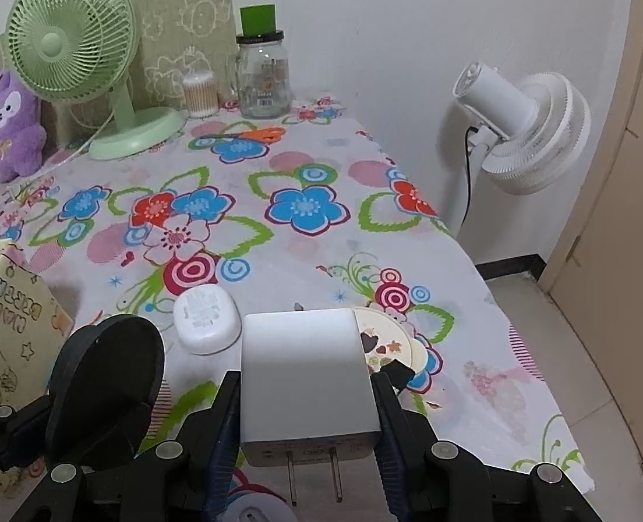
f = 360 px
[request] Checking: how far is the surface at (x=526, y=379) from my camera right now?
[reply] That's 0.213 metres.
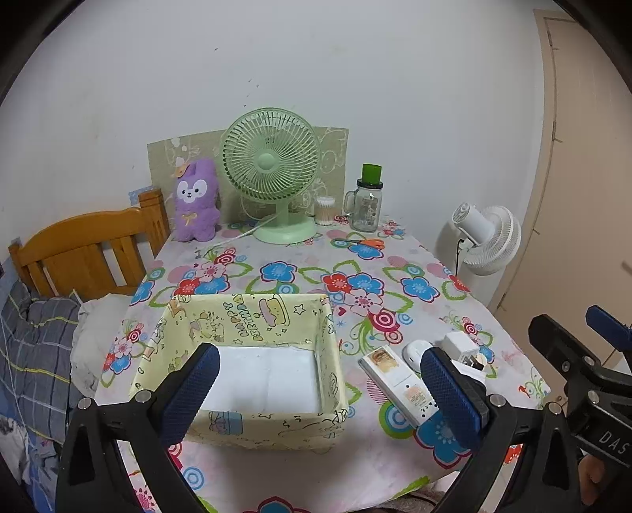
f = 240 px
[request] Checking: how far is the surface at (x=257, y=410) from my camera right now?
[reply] That's 0.245 metres.
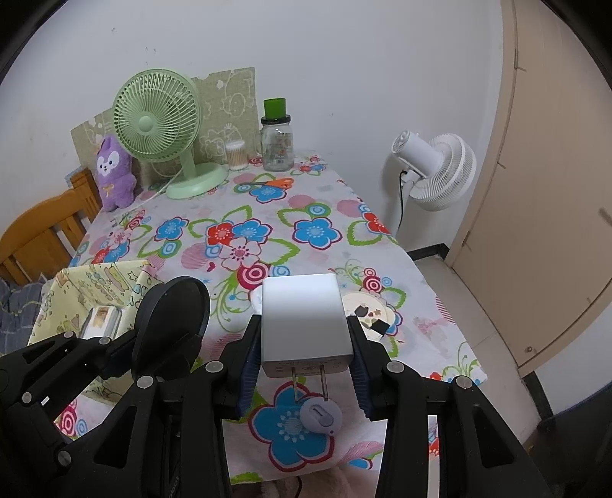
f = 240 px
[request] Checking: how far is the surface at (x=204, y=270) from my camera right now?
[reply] That's 0.337 metres.
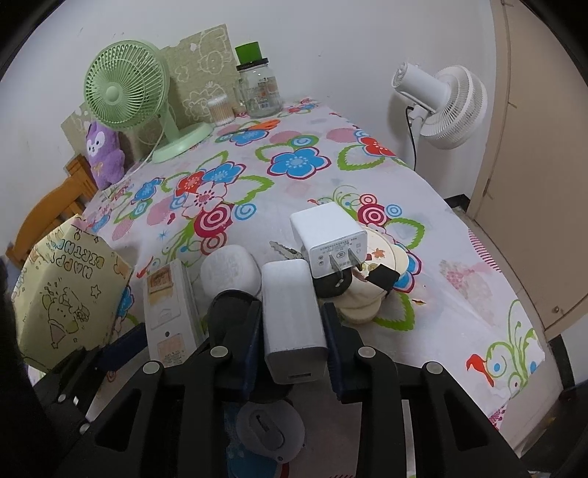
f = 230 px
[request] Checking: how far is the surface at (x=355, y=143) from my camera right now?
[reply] That's 0.287 metres.
